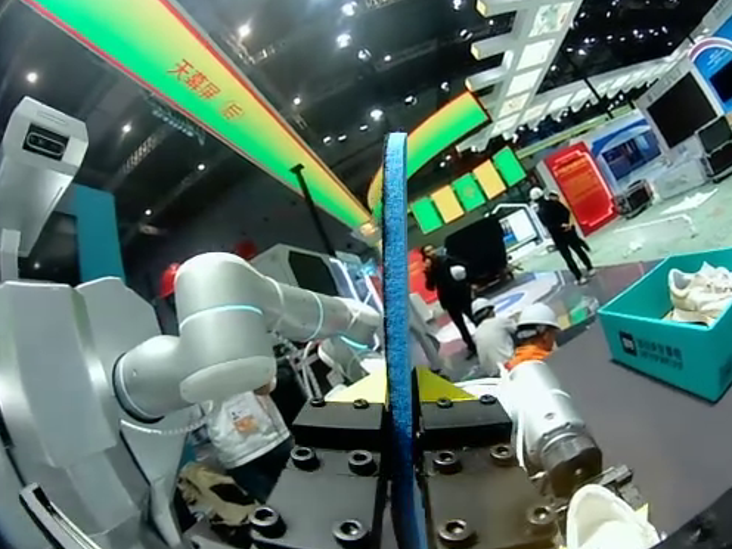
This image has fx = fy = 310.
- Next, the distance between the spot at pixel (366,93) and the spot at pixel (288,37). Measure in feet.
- Roughly 7.9 feet.
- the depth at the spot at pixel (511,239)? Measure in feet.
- Roughly 23.9 feet.
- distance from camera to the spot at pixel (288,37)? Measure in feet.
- Roughly 14.4 feet.
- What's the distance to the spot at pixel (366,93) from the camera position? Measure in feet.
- Roughly 20.6 feet.
